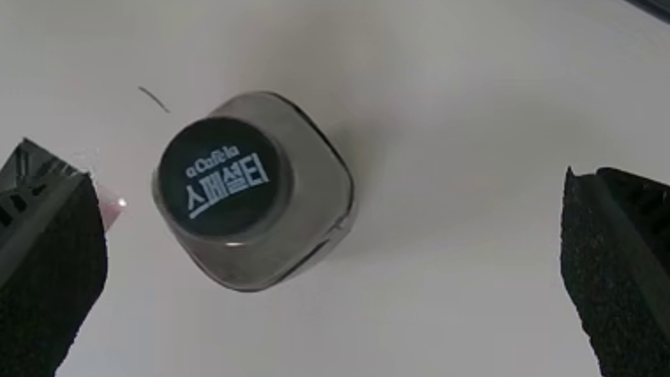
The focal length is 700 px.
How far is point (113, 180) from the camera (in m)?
0.379
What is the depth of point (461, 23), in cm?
38.6
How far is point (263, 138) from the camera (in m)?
0.213
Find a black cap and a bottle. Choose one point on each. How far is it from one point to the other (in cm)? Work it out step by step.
Black cap: pixel (223, 173), depth ≈ 21.1 cm
Bottle: pixel (253, 191), depth ≈ 21.1 cm
Difference across the image ≈ 1.1 cm
Depth difference = 21.1 - 21.1 = 0.0 cm
Distance = sqrt(difference across the image^2 + depth difference^2) = sqrt(1.1^2 + 0.0^2) = 1.1 cm
